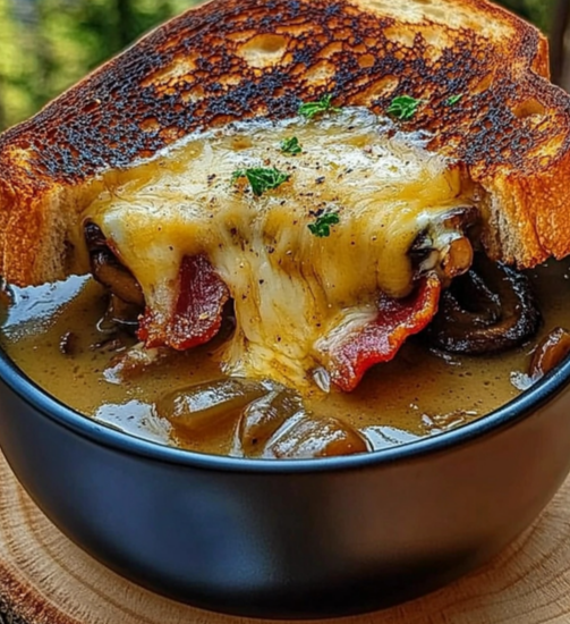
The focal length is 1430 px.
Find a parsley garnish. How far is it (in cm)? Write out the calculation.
Position in the image: (261, 178)
Edges: (231, 177), (287, 179)
Size in the image = sqrt((287 - 231)**2 + (179 - 177)**2) = 56 px
Physical size ~ 1.2 cm
Depth = focal length * physical size / size in the image = 1430 * 1.2 / 56 = 30.6 cm
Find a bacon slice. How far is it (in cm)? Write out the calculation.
Position in the image: (383, 334)
Edges: (331, 379), (440, 284)
Size in the image = sqrt((440 - 331)**2 + (379 - 284)**2) = 145 px
Physical size ~ 3.1 cm
Depth = focal length * physical size / size in the image = 1430 * 3.1 / 145 = 30.6 cm
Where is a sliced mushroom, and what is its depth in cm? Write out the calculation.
Position in the image: (485, 311)
Edges: (430, 338), (530, 288)
Size in the image = sqrt((530 - 430)**2 + (338 - 288)**2) = 112 px
Physical size ~ 2.6 cm
Depth = focal length * physical size / size in the image = 1430 * 2.6 / 112 = 33.2 cm
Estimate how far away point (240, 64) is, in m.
0.38
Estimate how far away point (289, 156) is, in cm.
33.1
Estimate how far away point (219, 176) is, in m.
0.33
